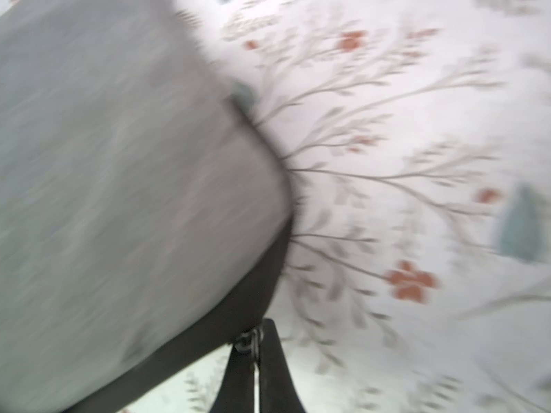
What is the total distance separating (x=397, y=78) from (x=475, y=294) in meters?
0.104

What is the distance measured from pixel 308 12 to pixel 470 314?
0.175 m

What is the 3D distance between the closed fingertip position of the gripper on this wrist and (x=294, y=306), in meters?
0.033

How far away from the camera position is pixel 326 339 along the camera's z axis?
11.9cm

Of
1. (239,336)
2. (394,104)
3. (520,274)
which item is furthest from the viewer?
(394,104)

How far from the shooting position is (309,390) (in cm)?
11.7

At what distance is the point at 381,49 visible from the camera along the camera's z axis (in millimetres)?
134

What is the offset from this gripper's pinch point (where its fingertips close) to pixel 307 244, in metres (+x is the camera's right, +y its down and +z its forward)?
(0.024, -0.030, 0.032)

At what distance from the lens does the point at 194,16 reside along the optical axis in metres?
0.167

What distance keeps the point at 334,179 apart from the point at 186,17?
6.32 inches

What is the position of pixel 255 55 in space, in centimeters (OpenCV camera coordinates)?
(-1.4, -9.3, 15.2)

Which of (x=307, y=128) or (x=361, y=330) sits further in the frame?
(x=307, y=128)

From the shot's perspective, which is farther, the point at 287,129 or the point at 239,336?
the point at 287,129

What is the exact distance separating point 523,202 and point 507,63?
0.062 metres

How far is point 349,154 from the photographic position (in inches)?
5.10

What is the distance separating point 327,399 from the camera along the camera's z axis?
11.5 cm

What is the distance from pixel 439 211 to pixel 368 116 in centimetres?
5.7

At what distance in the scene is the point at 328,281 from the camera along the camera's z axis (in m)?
0.123

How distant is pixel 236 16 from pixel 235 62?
0.034 meters

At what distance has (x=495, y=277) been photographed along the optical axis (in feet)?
0.352

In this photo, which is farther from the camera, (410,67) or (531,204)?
(410,67)

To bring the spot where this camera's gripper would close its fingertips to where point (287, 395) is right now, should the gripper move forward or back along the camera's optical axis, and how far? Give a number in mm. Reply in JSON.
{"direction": "back", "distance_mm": 35}

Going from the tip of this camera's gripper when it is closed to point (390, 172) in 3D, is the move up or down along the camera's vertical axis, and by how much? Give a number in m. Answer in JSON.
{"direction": "up", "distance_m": 0.066}

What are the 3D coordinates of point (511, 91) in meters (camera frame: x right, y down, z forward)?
(0.110, -0.050, 0.116)

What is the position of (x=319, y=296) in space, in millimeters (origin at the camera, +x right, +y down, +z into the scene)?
(22, 43, 122)

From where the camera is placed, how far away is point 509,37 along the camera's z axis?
0.120m

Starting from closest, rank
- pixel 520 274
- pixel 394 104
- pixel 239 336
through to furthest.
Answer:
1. pixel 239 336
2. pixel 520 274
3. pixel 394 104
